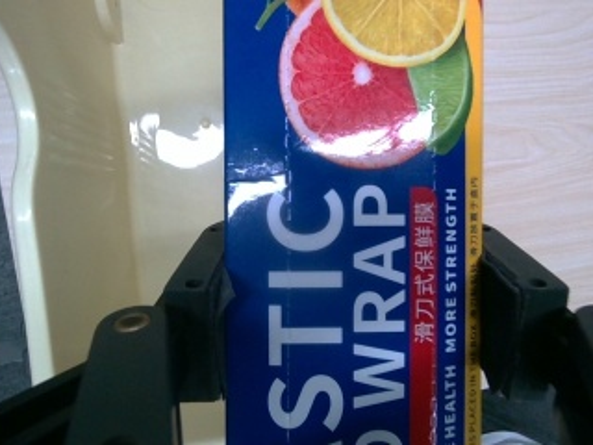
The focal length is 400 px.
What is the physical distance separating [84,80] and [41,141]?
0.296ft

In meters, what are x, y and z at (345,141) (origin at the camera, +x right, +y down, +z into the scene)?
(0.010, -0.017, 0.084)

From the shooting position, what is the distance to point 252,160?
8.5 cm

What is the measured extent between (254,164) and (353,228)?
0.025 meters

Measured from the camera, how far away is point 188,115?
34.8cm

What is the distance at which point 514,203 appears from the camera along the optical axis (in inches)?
15.92

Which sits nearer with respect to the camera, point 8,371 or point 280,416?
point 280,416

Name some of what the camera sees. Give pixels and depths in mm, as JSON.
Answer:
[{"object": "box", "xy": [349, 243], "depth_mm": 84}, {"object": "bin wall", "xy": [71, 186], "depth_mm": 242}]

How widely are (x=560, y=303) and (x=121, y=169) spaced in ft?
1.072

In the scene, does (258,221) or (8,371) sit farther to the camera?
(8,371)

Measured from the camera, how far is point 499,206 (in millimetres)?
402

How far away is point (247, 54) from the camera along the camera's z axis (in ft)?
0.275

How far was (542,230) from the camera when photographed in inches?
16.21

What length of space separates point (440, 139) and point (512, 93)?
0.381 m

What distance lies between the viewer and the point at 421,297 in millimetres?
84

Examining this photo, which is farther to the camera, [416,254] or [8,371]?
[8,371]

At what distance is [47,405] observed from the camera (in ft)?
0.214

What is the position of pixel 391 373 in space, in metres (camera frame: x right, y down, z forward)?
(0.020, 0.032, 0.084)
